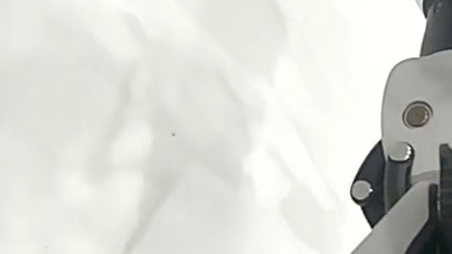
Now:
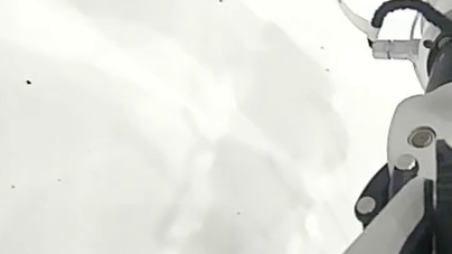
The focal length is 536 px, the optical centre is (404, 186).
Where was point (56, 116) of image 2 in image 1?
out of view
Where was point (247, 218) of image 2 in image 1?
[189, 132]
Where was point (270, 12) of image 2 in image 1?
out of view
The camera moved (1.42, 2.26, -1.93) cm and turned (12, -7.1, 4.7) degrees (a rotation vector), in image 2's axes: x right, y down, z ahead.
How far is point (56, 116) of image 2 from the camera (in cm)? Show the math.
Match in image 1: out of view, so can't triangulate
Depth by eye ≈ 28.5 cm
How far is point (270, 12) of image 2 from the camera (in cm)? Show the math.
Match in image 1: out of view, so can't triangulate
Depth by eye ≈ 44.7 cm
